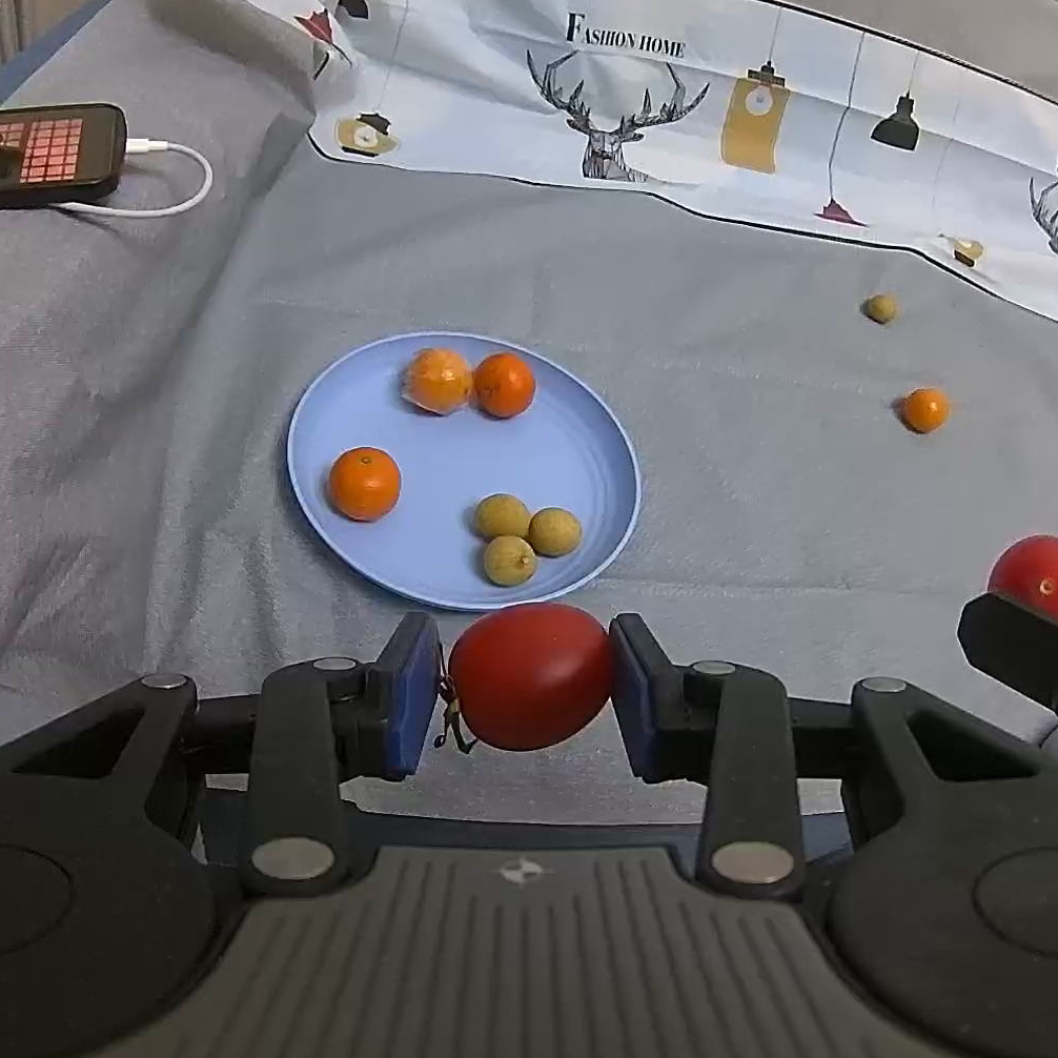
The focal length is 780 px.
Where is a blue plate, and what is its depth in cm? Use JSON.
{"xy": [383, 413], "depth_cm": 45.6}
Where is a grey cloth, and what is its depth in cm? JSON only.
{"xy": [761, 424], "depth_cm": 53.5}
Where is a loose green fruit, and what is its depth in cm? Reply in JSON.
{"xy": [879, 308], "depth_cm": 64.7}
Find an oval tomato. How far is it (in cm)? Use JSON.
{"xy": [532, 676], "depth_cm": 13.2}
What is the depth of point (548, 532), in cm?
40.9
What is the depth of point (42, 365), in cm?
27.1
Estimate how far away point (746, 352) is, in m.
0.585
